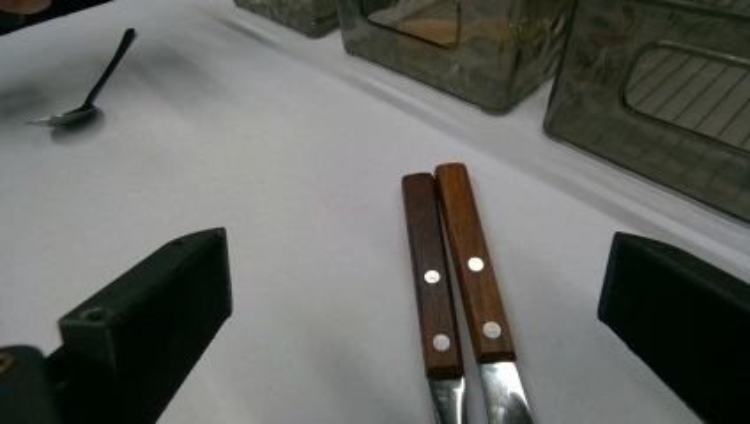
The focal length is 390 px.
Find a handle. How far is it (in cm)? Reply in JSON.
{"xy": [441, 343], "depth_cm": 13.0}
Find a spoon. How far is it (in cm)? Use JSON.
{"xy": [64, 119], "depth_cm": 26.7}
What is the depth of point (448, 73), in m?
0.233
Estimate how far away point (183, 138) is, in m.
0.248
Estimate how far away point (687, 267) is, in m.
0.064
